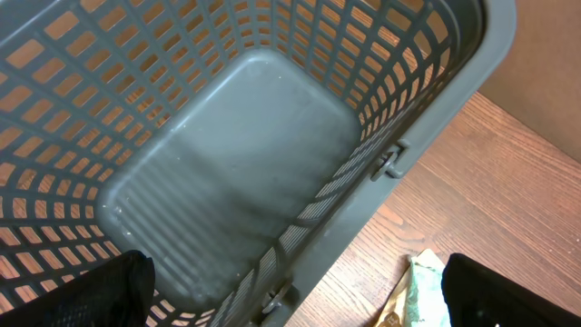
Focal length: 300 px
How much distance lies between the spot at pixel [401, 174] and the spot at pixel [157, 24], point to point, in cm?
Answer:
28.6
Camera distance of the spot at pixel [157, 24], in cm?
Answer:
29.7
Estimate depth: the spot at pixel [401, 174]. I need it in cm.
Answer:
14.4
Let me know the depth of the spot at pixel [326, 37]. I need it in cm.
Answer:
35.9
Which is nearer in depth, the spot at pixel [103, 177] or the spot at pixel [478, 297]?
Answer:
spot at pixel [478, 297]
